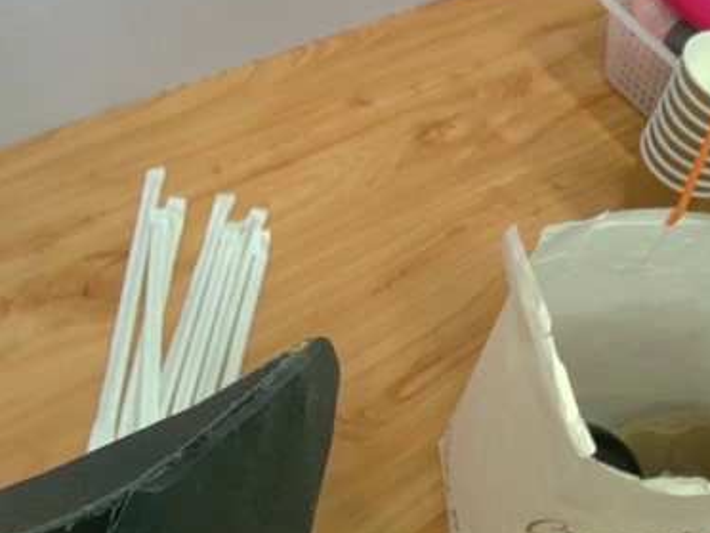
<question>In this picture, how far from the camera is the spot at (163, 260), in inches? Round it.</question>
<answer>roughly 26 inches</answer>
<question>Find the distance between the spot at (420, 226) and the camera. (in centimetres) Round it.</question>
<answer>roughly 70 centimetres</answer>
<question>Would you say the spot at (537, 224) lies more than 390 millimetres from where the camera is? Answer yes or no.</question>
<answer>yes</answer>
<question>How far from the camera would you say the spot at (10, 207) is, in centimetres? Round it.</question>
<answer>roughly 68 centimetres</answer>
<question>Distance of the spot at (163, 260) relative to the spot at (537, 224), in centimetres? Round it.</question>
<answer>roughly 30 centimetres</answer>
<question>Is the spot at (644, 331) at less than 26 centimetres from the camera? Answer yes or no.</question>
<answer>no</answer>
